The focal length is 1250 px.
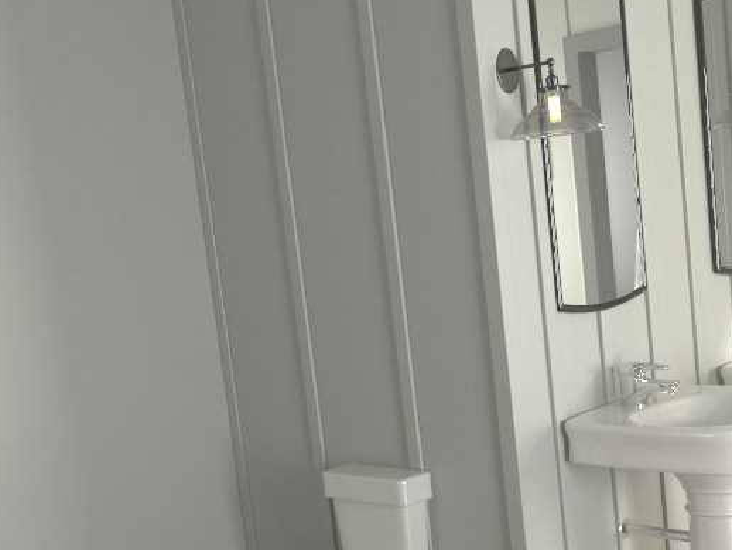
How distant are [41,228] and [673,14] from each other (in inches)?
75.5

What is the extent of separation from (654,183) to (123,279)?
5.20ft

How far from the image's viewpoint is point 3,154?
3.50 m

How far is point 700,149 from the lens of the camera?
3.81 m

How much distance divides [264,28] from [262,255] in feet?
2.14

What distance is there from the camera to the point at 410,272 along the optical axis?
3352mm

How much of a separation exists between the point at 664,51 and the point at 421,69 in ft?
2.84

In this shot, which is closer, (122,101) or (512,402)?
(512,402)

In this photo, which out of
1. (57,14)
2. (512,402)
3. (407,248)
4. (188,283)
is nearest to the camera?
(512,402)

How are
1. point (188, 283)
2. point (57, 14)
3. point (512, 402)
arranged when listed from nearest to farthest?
1. point (512, 402)
2. point (57, 14)
3. point (188, 283)

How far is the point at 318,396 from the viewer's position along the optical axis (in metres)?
3.68

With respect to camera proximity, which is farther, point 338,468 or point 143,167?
point 143,167

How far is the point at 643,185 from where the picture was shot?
357cm

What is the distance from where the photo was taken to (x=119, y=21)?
3.78 metres

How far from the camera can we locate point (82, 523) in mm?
3605

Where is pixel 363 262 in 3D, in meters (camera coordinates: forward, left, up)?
(3.47, 0.00, 0.03)

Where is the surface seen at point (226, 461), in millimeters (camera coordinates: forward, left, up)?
(3978, 446, -598)

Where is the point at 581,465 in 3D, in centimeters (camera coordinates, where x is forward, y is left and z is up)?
(335, -59, -52)

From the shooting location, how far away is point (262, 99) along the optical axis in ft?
12.1

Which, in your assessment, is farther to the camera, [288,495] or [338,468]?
[288,495]

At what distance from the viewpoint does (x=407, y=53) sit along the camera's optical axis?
10.7 feet

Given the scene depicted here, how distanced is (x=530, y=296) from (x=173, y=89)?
1.37 metres

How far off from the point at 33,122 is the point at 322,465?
4.19 ft
